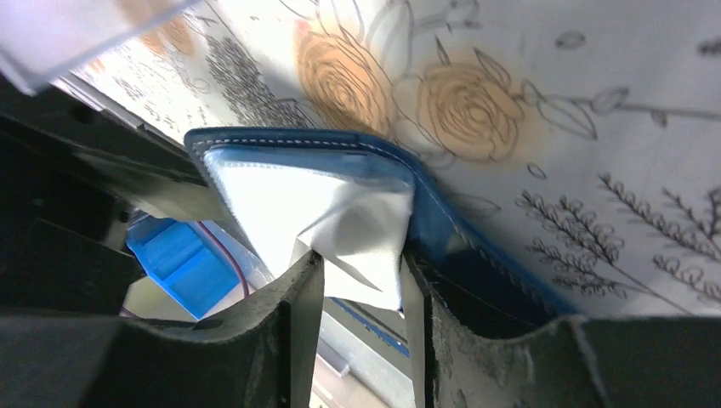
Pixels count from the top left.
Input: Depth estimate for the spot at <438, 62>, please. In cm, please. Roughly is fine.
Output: About 8 cm from the camera.
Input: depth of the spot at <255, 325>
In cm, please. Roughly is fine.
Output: 7 cm, roughly.
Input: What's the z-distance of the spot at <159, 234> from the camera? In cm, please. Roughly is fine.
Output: 80 cm, roughly.
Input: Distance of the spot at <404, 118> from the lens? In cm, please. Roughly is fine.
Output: Roughly 10 cm from the viewpoint.
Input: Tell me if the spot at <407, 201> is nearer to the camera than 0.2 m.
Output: Yes.
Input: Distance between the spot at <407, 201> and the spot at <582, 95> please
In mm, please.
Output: My estimate is 56 mm.
